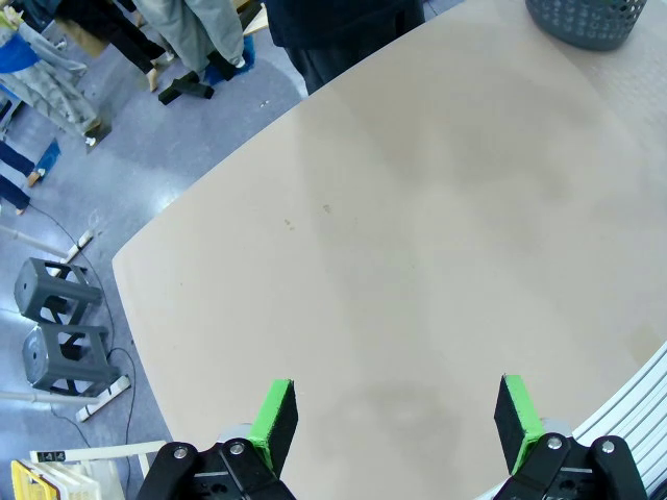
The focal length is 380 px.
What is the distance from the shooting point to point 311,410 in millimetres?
421

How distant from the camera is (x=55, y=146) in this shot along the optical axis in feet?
7.83

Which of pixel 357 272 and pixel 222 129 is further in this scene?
pixel 222 129

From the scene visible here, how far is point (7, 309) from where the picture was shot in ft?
6.82

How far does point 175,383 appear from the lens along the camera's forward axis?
489 mm

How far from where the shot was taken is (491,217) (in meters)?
0.42

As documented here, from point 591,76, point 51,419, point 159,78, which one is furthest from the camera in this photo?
point 159,78

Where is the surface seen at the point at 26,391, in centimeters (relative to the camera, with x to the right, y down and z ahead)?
(-207.4, 92.5, 182.9)

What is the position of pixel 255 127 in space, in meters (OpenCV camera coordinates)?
(-0.366, -0.613, 1.720)

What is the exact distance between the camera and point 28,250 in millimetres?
2171

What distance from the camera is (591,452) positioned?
0.235ft

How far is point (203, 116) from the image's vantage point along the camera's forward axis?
1.87m

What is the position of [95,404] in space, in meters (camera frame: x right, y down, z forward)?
(-1.189, 0.752, 1.528)

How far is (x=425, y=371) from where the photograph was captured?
395 mm

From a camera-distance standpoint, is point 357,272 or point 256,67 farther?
point 256,67

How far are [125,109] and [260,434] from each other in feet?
8.86

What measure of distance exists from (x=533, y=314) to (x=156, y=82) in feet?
8.14

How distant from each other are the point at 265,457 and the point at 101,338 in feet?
6.61

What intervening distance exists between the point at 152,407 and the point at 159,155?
1.32 meters

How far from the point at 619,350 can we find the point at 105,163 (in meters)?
2.58

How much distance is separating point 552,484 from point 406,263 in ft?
1.22

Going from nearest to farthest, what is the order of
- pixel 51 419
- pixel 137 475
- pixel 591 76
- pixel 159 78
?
pixel 591 76 < pixel 137 475 < pixel 51 419 < pixel 159 78

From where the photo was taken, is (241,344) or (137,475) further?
(137,475)
